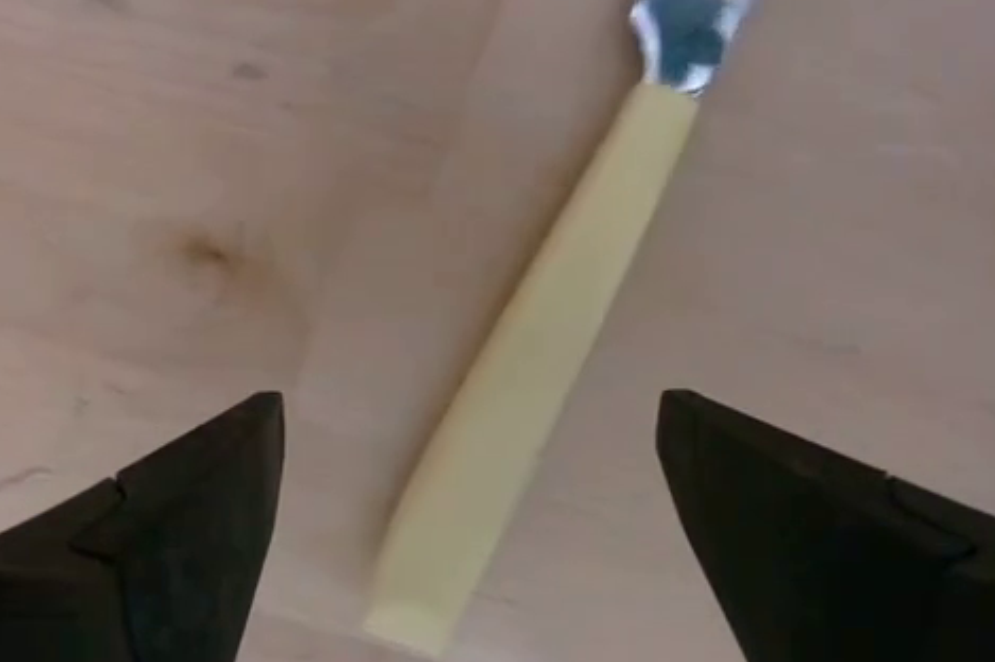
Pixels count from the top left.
**distance gripper fingertips→the knife handle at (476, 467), in millimetres? No need to be exact.**
~35 mm

